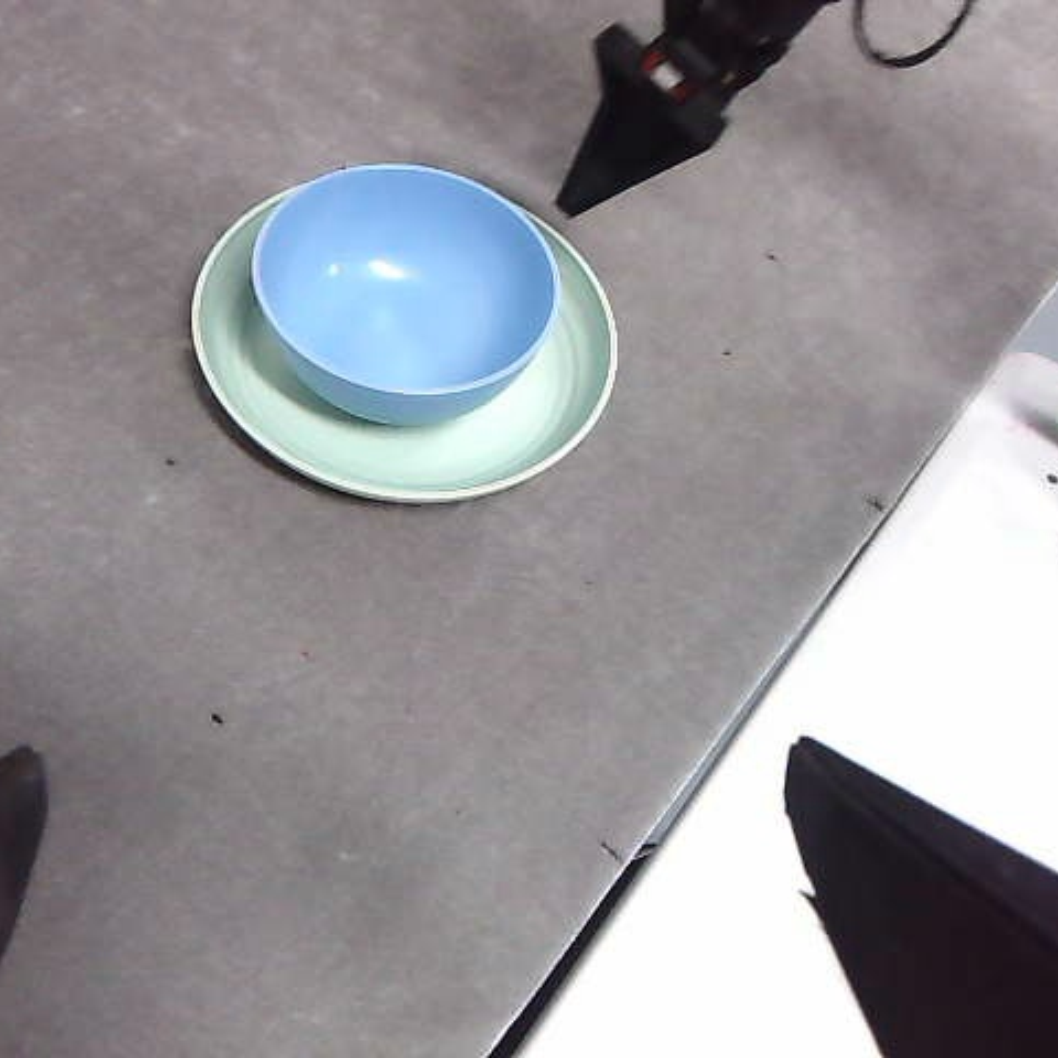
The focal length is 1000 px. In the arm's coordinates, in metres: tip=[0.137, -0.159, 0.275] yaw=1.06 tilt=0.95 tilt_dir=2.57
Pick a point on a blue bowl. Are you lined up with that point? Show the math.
Blue bowl: at (406, 285)
Where the gripper would land, going straight down: (368, 1047)
Error right in the image ~ 0.012 m
Error up in the image ~ 0.339 m
Image right, in the arm's axes = (cos(yaw), sin(yaw)) = (cos(1.06), sin(1.06)) = (0.489, 0.872)
Image up, in the arm's axes = (-sin(yaw), cos(yaw)) = (-0.872, 0.489)
Move = error right * image right + error up * image up = 0.012 * (0.489, 0.872) + 0.339 * (-0.872, 0.489) = (-0.290, 0.176) m
New position = tip + move = (0.137, -0.159) + (-0.290, 0.176) = (-0.153, 0.017) m
Distance to move = sqrt((-0.290)**2 + 0.176**2) = 0.339 m
Lined up (within 0.02 m)? 0.339 >= 0.02, so no
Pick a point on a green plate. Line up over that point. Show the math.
Green plate: at (479, 452)
Where the gripper would land, going straight down: (368, 1047)
Error right in the image ~ 0.046 m
Error up in the image ~ 0.241 m
Image right, in the arm's axes = (cos(yaw), sin(yaw)) = (cos(1.06), sin(1.06)) = (0.489, 0.872)
Image up, in the arm's axes = (-sin(yaw), cos(yaw)) = (-0.872, 0.489)
Move = error right * image right + error up * image up = 0.046 * (0.489, 0.872) + 0.241 * (-0.872, 0.489) = (-0.188, 0.158) m
New position = tip + move = (0.137, -0.159) + (-0.188, 0.158) = (-0.051, -0.001) m
Distance to move = sqrt((-0.188)**2 + 0.158**2) = 0.246 m
Lined up to begin with (within 0.02 m)? 0.246 >= 0.02, so no
